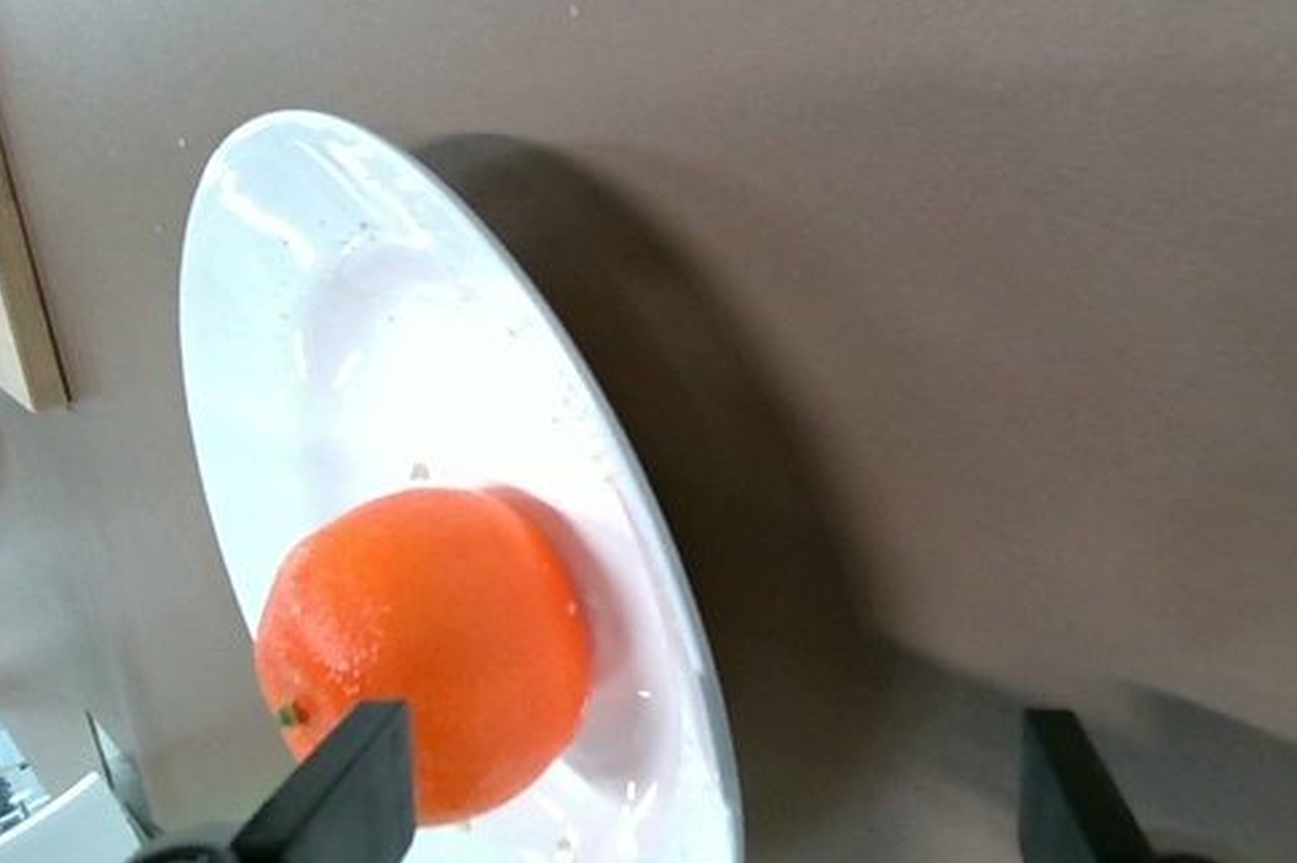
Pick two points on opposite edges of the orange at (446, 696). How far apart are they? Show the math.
Actual span ≈ 7.0 cm
Endpoints: (353, 510), (499, 802)
Span in the image = √((499 − 353)² + (802 − 510)²) = 326 px
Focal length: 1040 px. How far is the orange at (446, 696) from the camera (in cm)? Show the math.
Depth = focal length × actual span ÷ span in the image = 1040 × 7.0 ÷ 326 = 22.3 cm
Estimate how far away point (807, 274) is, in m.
0.174
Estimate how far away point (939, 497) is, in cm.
16.9
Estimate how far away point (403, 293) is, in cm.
23.9
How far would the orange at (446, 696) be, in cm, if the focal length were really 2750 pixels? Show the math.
Depth = focal length × actual span ÷ span in the image = 2750 × 7.0 ÷ 326 = 59.0 cm
